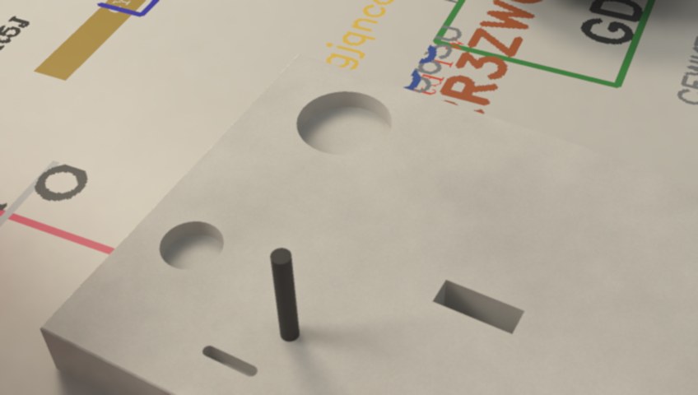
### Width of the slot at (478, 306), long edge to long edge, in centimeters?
1 cm

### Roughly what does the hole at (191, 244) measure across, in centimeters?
2 cm

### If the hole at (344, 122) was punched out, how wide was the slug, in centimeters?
4 cm

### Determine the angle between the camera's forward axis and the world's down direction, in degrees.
44°

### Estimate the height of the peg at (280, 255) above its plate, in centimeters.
4 cm

